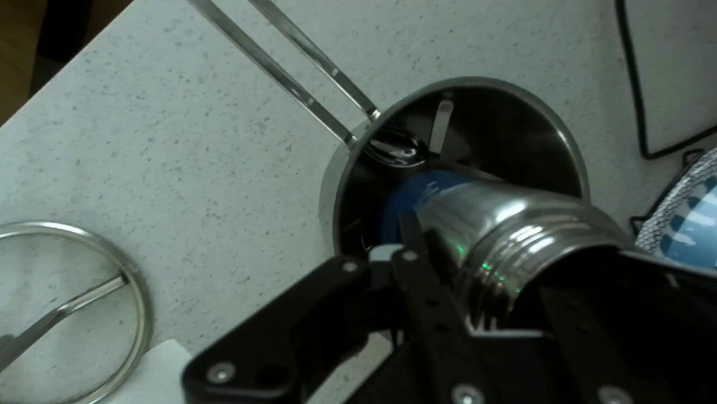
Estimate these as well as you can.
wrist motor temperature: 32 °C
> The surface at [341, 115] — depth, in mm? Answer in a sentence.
The depth at the surface at [341, 115] is 319 mm.
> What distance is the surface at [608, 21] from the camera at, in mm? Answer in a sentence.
In this image, the depth of the surface at [608, 21] is roughly 364 mm.
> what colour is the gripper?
the gripper is black.
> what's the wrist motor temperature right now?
the wrist motor is at 32 °C.
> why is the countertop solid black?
it isn't black, the countertop is a pale, speckled colour.
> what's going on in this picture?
a black gripper is by a shiny metal bottle that's resting in a metal pot on a speckled counter, with a round glass lid off to the left.
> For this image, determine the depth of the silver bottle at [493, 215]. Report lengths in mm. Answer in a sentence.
The depth of the silver bottle at [493, 215] is 147 mm.
